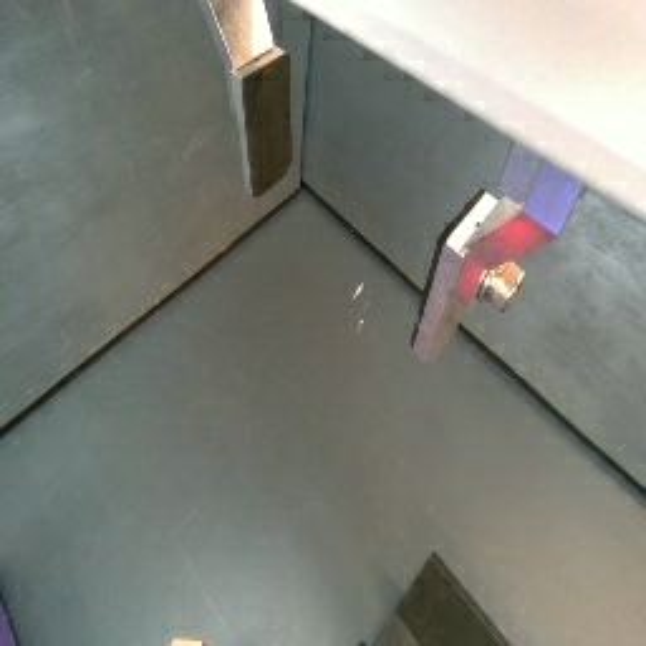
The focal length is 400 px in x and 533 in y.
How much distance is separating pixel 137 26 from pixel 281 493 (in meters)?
0.317

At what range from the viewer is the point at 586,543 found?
0.889 feet

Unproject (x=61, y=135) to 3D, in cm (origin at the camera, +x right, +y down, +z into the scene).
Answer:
(-20.3, -11.5, 31.3)

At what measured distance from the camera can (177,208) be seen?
1.188 feet

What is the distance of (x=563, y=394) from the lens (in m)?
0.308

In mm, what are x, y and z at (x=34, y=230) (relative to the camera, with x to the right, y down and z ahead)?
(-220, -56, 306)

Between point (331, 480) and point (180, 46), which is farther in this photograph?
point (180, 46)

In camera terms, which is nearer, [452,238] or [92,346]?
[452,238]

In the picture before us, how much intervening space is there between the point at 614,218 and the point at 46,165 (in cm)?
42.5

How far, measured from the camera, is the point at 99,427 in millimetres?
309

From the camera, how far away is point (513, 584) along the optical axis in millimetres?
260

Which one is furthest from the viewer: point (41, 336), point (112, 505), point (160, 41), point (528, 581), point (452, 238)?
point (160, 41)

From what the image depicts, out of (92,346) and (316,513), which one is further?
(92,346)

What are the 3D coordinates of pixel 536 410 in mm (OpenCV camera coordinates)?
(179, 51, 318)

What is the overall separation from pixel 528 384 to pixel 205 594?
274 millimetres

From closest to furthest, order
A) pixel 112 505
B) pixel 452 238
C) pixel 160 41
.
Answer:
pixel 452 238 → pixel 112 505 → pixel 160 41

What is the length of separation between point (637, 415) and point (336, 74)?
337mm

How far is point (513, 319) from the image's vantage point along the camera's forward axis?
1.071 ft

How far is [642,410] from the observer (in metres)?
0.280

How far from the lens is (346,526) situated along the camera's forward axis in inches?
10.90

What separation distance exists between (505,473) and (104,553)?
0.951 feet

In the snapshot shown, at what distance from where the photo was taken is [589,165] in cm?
6.3

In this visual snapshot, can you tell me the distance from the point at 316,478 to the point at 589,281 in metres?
0.230
